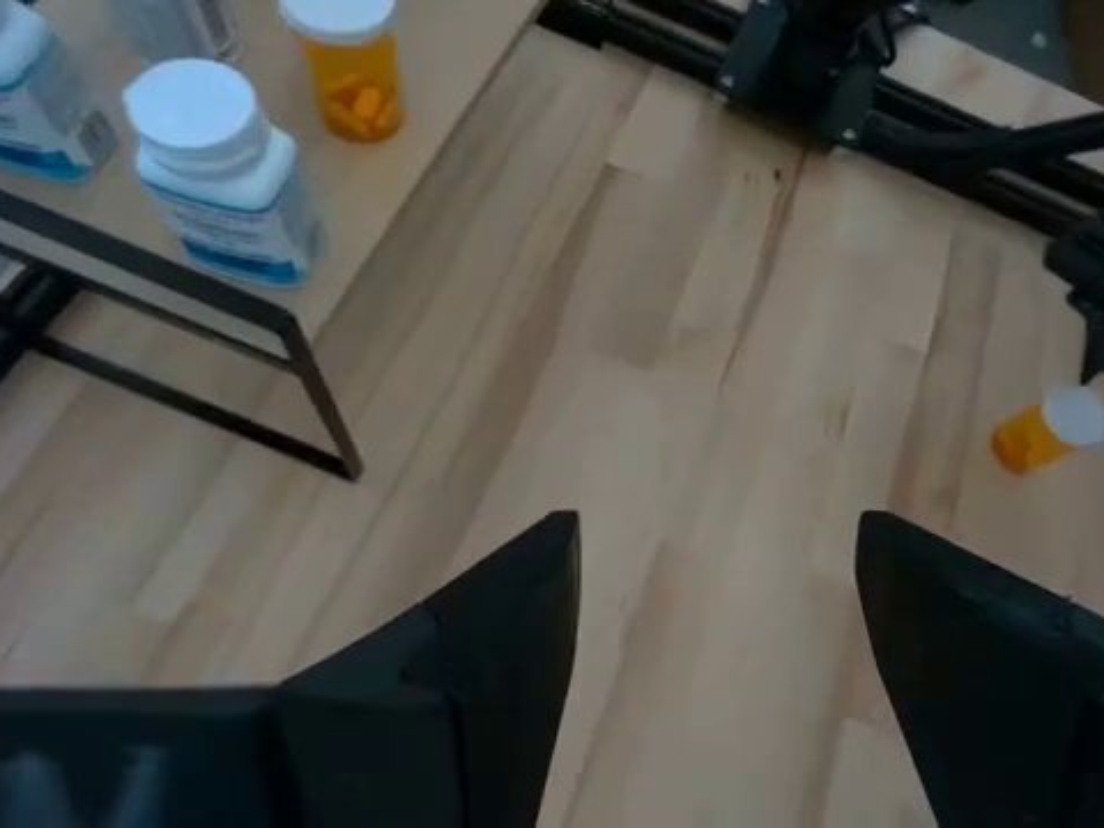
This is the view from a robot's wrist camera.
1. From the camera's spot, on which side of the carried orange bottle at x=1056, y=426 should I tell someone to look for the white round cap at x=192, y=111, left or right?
left
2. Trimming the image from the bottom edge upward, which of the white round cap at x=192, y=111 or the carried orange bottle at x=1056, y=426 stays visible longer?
the white round cap
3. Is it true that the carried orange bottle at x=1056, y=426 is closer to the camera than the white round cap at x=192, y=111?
no
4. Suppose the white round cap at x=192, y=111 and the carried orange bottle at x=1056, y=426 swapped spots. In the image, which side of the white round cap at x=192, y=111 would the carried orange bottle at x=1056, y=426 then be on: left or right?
left
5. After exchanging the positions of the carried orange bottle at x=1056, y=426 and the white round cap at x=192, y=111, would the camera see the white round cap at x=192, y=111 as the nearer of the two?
no
